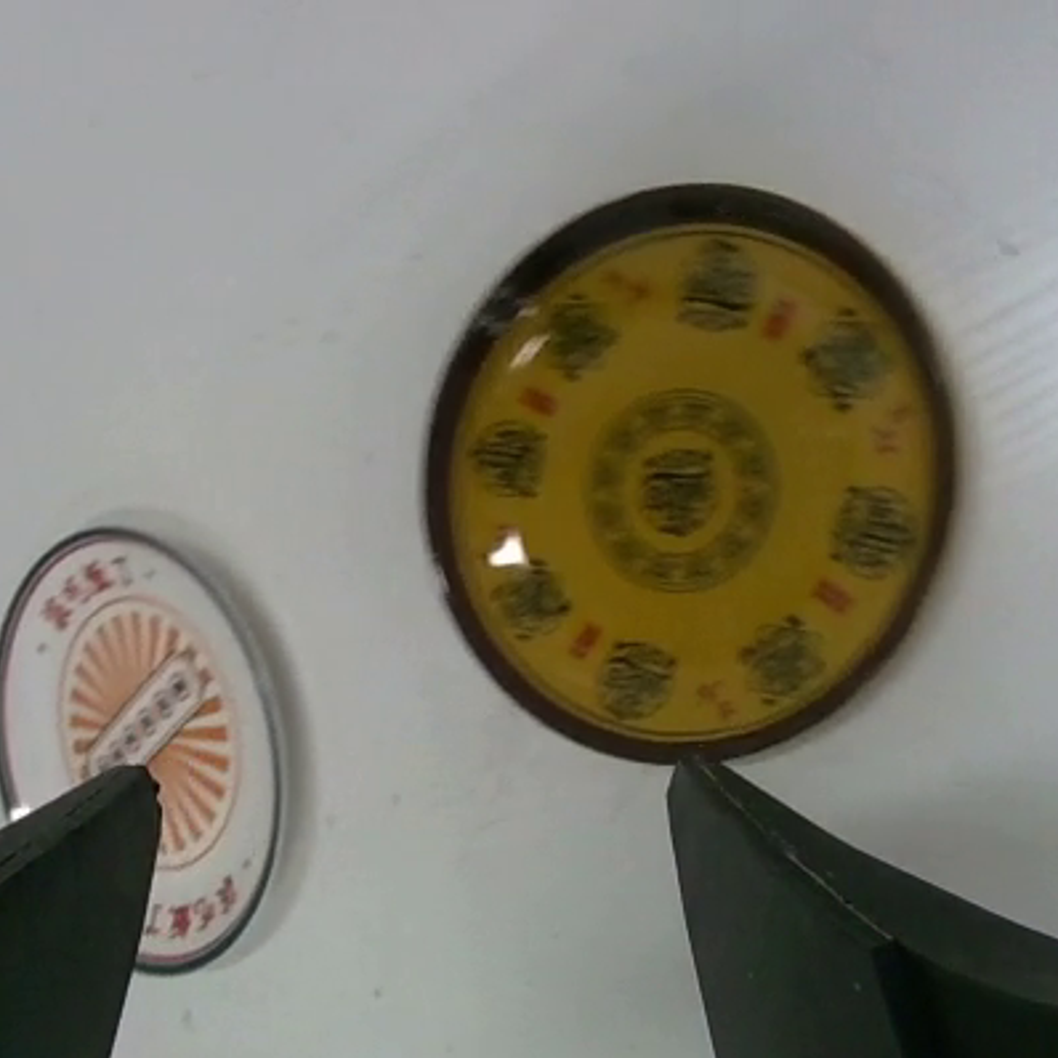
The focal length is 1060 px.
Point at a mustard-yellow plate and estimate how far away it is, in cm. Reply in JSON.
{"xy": [689, 458], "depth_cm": 28.3}
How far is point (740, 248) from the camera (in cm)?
26.9
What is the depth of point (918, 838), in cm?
26.2
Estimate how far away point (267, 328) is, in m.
0.371
